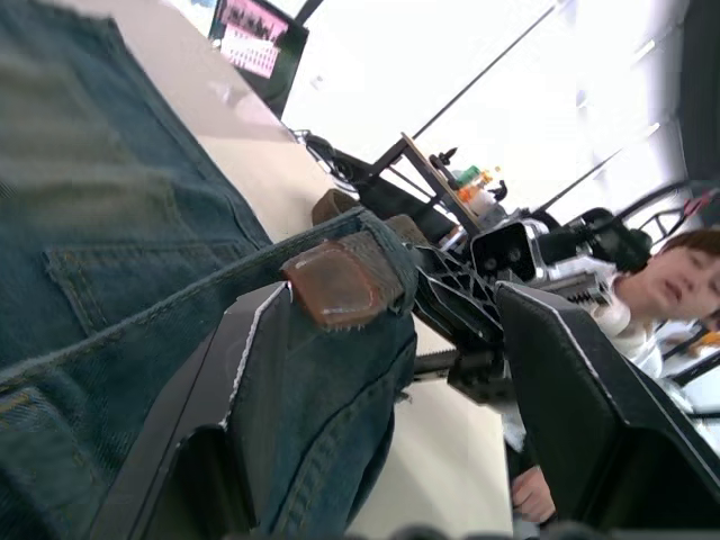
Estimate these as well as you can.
**Question:** Depth to the surface at x=122, y=271, please. [cm]
**Answer:** 19.5

**Question:** how far away is the surface at x=279, y=368 from the camera in this shot
[cm]
**Answer:** 8.4

**Question:** Depth reading at the surface at x=307, y=314? [cm]
**Answer:** 14.5

**Question:** How far does the surface at x=249, y=307 lie from the point of view of this shot? [cm]
**Answer:** 7.9

**Question:** Who's closer to the camera, the surface at x=66, y=376 or the surface at x=223, y=18?
**Answer:** surface at x=66, y=376

**Question:** Is the surface at x=86, y=279 less than 30 centimeters away from where the picture was taken? Answer yes or no.
**Answer:** yes

**Question:** Next, the distance between the surface at x=86, y=279 and the surface at x=279, y=368. [cm]
**Answer:** 13.5

